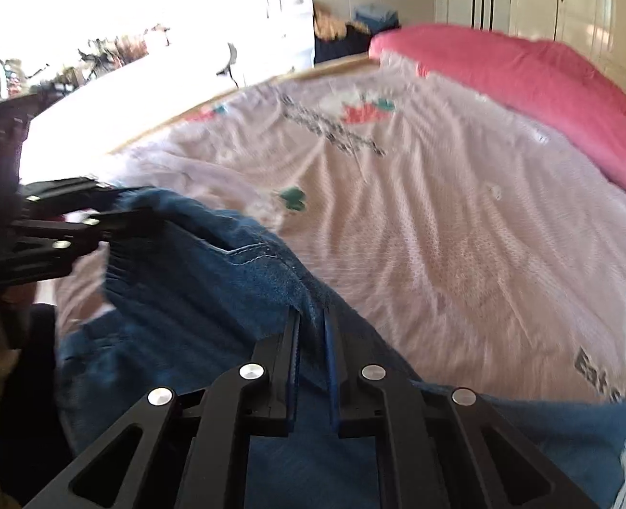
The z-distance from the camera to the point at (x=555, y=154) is 13 in.
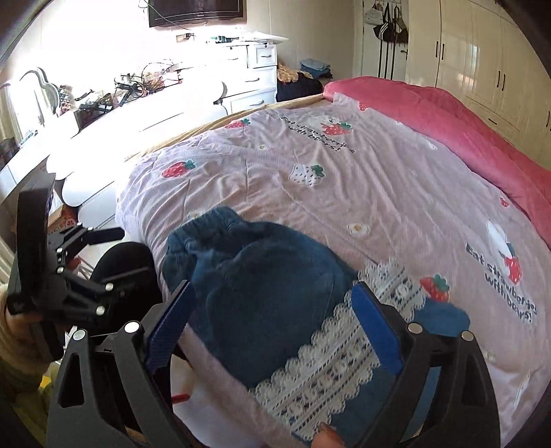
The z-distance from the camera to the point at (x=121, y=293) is 5 in.
